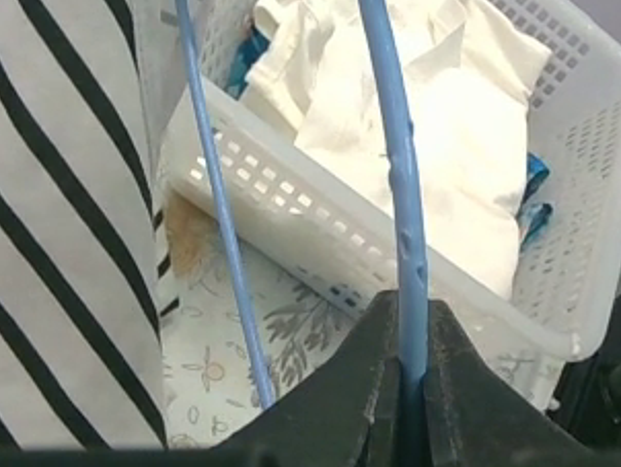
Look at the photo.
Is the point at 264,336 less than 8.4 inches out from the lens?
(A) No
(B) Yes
A
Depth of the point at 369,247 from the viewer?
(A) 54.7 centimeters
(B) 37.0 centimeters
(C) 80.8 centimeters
B
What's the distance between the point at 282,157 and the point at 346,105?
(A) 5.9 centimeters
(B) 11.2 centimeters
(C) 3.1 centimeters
B
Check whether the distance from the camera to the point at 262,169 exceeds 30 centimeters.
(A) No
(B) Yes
B
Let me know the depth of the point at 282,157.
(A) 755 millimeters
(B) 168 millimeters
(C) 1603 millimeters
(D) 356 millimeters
D
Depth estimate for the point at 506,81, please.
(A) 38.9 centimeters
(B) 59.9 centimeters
B
